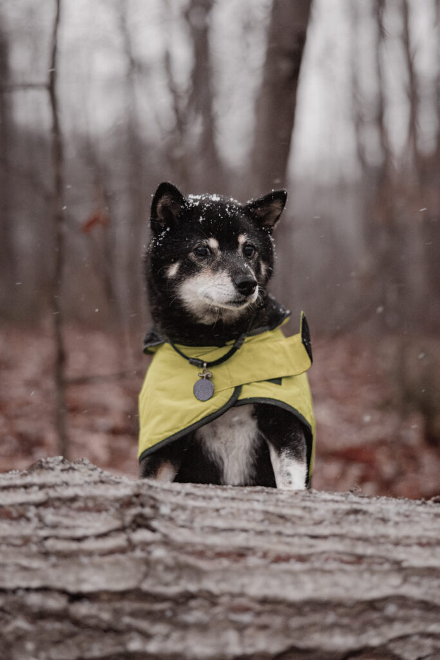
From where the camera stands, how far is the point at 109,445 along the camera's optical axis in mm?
6188

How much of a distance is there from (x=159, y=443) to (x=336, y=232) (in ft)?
83.9

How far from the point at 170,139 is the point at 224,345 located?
4971mm

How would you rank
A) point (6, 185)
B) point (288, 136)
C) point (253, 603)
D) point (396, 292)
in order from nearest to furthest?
point (253, 603), point (288, 136), point (396, 292), point (6, 185)

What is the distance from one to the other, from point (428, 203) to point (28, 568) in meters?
8.07

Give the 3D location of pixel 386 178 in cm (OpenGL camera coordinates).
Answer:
(306, 278, -960)

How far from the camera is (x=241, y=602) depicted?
1565 mm

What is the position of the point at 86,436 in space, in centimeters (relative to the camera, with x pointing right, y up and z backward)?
(-158, -127, -622)

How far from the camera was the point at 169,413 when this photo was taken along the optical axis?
246cm

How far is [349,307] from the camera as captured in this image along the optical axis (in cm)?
1088

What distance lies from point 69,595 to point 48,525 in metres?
0.25

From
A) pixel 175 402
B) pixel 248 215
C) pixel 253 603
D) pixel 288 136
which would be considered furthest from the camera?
pixel 288 136

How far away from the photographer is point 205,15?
263 inches

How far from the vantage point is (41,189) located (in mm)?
4242

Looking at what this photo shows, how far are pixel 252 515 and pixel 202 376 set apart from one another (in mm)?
843

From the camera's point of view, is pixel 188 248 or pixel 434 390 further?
pixel 434 390

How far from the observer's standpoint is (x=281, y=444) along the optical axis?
2469 mm

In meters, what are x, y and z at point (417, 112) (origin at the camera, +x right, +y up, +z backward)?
(3.51, 3.87, -9.31)

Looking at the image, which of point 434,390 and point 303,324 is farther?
point 434,390

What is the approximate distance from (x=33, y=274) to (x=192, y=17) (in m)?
13.0

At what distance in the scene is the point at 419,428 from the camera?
724 cm

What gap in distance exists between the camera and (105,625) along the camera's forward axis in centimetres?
152

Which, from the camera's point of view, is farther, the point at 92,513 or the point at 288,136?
the point at 288,136
